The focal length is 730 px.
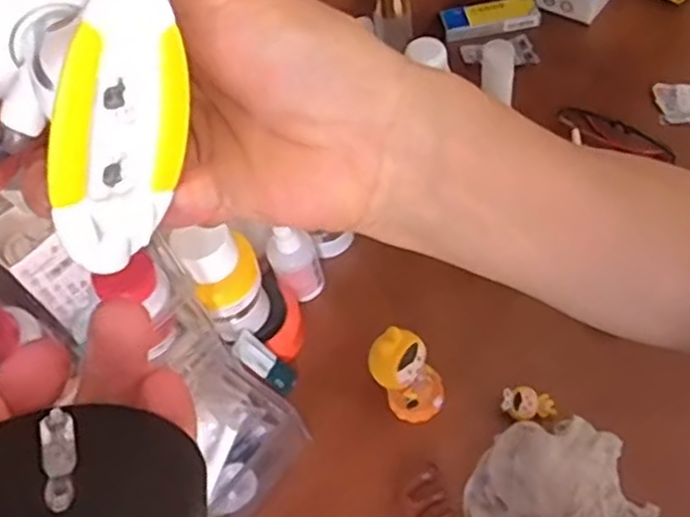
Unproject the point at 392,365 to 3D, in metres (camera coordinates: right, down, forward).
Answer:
(0.042, 0.090, 0.635)

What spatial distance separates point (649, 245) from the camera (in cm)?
26.3

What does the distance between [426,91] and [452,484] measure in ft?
1.788

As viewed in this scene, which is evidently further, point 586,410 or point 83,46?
point 586,410

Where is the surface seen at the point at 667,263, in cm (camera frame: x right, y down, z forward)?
(12.2, 0.2, 26.5)

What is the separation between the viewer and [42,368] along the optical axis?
0.189 m

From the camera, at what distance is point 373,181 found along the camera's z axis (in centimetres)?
20.5

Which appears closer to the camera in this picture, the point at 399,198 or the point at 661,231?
the point at 399,198

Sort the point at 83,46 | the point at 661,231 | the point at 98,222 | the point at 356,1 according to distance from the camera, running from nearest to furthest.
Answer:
the point at 83,46, the point at 98,222, the point at 661,231, the point at 356,1

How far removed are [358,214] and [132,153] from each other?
0.224 feet

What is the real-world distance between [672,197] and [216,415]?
1.506 ft

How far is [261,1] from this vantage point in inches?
7.24

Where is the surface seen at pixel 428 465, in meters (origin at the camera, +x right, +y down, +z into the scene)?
(0.077, 0.184, 0.674)

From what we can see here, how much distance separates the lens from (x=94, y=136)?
0.518 feet

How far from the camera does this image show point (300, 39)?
0.607 ft

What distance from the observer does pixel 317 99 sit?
19.1 centimetres

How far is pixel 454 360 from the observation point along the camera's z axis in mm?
694

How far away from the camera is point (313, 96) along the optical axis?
190 mm

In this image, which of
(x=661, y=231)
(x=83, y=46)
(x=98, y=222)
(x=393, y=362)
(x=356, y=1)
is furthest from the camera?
(x=356, y=1)

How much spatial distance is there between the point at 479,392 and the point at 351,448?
0.129 m

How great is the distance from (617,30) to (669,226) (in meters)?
0.725

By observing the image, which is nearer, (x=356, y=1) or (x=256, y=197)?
(x=256, y=197)
